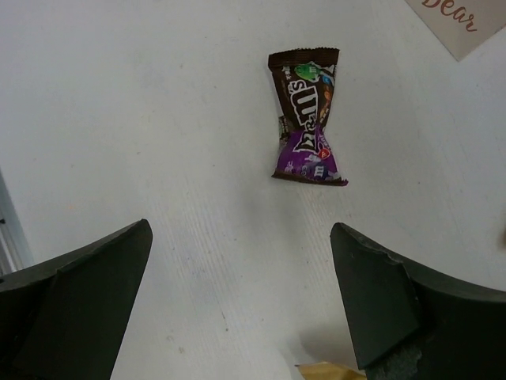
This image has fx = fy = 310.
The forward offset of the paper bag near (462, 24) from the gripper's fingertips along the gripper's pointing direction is 0.203m.
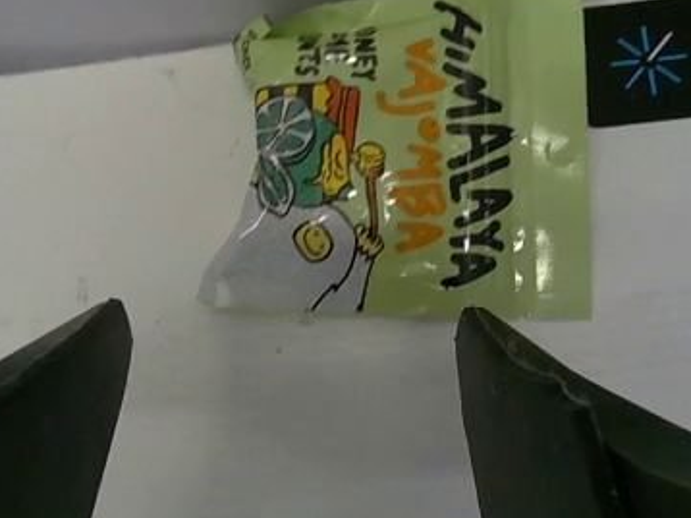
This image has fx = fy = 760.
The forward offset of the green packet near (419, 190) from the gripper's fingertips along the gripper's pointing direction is 0.050m.
